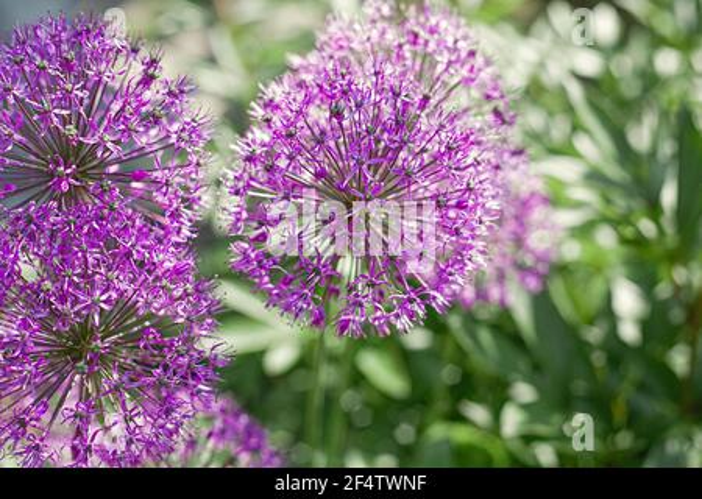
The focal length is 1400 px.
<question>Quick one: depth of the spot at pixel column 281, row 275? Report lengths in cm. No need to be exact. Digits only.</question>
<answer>52</answer>
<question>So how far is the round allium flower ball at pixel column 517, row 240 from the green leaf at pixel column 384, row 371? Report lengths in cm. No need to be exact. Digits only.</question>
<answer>10</answer>
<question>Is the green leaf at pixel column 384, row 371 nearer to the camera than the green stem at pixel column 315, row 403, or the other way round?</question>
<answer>green stem</answer>
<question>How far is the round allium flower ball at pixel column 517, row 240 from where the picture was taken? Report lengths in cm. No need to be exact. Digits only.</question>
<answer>65</answer>
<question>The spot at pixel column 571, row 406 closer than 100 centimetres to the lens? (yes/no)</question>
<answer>yes</answer>
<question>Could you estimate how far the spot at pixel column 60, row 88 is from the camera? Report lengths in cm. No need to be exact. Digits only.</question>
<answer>50</answer>
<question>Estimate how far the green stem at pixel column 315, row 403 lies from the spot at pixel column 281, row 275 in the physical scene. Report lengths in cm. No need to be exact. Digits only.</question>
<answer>9</answer>
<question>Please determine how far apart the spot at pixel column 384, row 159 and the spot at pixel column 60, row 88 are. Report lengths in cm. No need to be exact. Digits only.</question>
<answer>12</answer>
